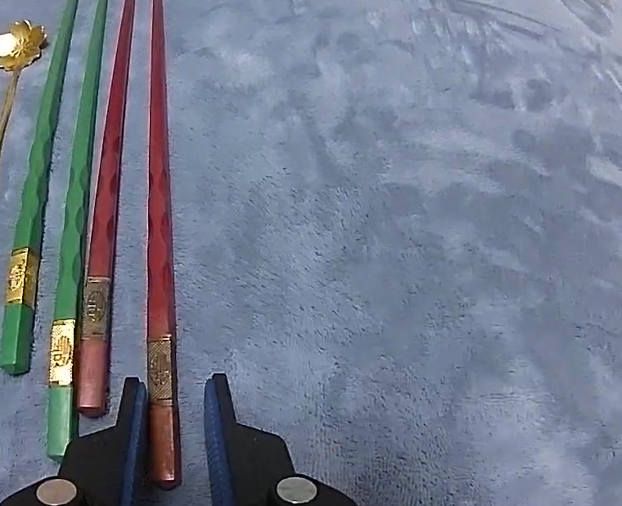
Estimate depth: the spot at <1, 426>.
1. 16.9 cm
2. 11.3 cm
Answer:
2
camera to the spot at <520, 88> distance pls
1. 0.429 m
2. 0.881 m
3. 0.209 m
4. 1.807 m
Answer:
3
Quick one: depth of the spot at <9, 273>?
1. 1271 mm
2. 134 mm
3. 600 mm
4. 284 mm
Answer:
2
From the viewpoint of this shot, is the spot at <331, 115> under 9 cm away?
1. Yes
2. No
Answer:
2
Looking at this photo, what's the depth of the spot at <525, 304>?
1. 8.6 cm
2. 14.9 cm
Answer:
2
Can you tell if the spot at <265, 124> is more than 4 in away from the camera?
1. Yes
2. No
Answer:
1
